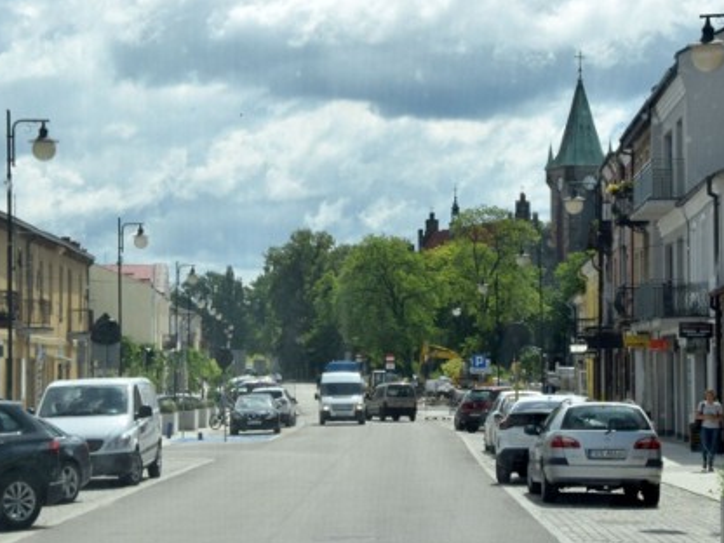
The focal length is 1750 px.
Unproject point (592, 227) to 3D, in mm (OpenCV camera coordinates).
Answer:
(9734, -1874, 73791)

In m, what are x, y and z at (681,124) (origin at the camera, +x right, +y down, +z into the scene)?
(9.51, -4.38, 52.03)

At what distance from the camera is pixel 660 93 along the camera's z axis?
53.1m

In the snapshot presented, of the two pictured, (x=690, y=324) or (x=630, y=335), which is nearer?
(x=690, y=324)

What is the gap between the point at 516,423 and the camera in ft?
102

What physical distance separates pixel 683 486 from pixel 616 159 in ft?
125

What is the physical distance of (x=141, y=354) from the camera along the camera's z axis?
7741 cm

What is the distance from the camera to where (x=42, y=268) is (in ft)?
220

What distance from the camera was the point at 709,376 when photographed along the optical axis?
4744 centimetres

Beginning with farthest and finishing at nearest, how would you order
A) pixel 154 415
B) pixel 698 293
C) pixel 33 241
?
pixel 33 241 > pixel 698 293 > pixel 154 415

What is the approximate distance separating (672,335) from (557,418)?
2840 centimetres

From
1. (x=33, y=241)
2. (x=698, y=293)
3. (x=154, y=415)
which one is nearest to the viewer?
(x=154, y=415)

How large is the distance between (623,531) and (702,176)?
30869 mm

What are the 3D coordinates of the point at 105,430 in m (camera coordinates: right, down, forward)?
(-4.35, 2.70, 29.74)

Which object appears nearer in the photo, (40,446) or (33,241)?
(40,446)

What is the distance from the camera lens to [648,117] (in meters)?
56.8

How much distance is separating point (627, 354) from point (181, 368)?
22.2 meters

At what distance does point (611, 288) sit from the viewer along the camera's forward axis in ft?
230

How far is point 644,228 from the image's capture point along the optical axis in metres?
59.6

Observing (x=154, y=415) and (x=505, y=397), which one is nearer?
(x=154, y=415)

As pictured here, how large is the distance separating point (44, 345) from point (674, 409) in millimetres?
24912

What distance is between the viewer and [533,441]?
93.9 feet

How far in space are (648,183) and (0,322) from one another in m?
20.9
